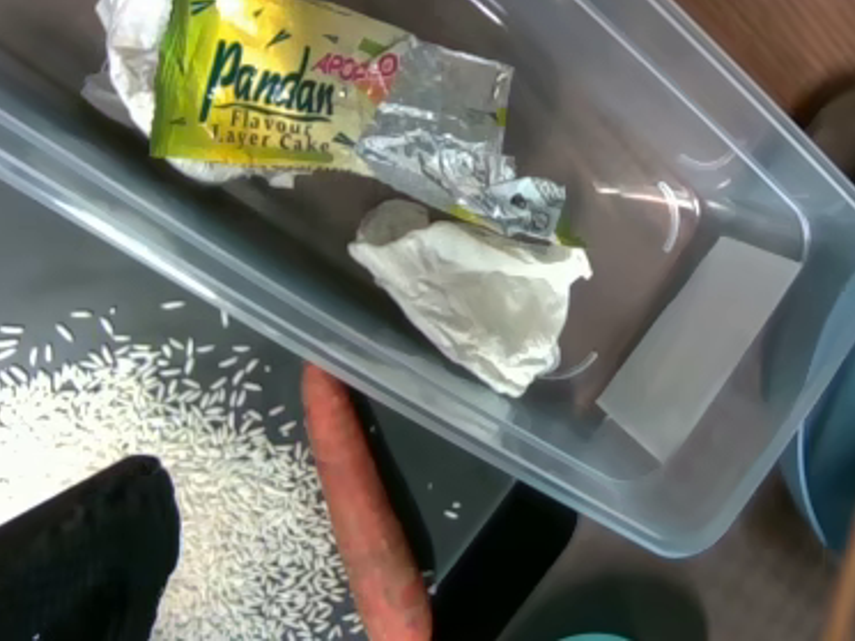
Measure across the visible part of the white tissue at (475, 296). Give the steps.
Physical size ~ 8.0 cm
Edges: (351, 251), (560, 328)
Size in the image = sqrt((560 - 351)**2 + (328 - 251)**2) = 223 px
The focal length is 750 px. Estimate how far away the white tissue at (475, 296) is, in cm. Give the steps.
Distance from the camera = focal length * physical size / size in the image = 750 * 8.0 / 223 = 26.9 cm
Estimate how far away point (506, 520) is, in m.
0.320
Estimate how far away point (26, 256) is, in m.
0.245
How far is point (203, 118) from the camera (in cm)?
21.4
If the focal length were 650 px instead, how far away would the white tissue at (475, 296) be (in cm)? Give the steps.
Distance from the camera = focal length * physical size / size in the image = 650 * 8.0 / 223 = 23.3 cm
